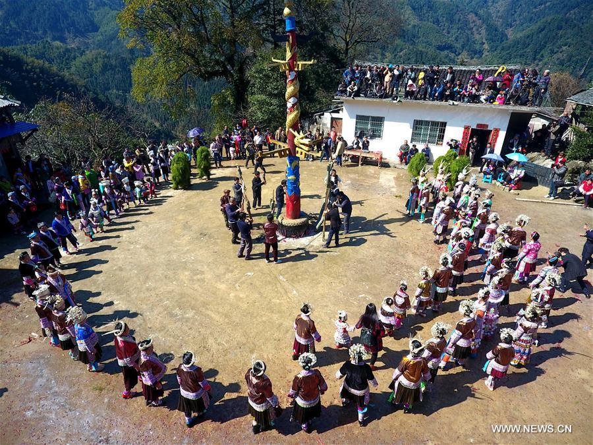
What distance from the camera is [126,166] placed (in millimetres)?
15688

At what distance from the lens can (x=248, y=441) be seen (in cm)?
586

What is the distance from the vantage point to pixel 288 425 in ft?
20.1

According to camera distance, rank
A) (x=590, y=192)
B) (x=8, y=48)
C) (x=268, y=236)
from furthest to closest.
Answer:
1. (x=8, y=48)
2. (x=590, y=192)
3. (x=268, y=236)

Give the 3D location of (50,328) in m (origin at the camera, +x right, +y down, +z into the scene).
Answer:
(-5.55, 2.39, 7.86)

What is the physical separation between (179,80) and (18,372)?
25.0m

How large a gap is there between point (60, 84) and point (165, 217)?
66103 millimetres

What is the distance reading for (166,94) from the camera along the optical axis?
26609 millimetres

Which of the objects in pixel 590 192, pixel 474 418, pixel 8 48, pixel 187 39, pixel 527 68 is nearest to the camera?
pixel 474 418

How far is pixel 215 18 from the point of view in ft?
84.1

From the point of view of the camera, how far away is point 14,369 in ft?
24.1

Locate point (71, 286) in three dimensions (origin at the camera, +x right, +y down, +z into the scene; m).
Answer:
(-6.43, 1.83, 9.97)

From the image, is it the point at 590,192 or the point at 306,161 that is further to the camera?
the point at 306,161

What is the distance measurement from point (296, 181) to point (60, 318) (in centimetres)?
757

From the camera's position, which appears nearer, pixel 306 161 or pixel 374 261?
pixel 374 261

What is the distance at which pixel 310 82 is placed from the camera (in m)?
29.0

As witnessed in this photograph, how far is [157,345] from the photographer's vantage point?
309 inches

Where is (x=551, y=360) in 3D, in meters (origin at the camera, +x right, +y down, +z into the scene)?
(5.48, 2.96, 7.50)

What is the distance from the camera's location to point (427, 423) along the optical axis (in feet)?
20.1

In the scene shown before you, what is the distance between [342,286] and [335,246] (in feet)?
7.67

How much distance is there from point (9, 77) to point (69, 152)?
51.8m

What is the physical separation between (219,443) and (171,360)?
2.28 m

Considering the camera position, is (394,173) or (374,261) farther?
(394,173)
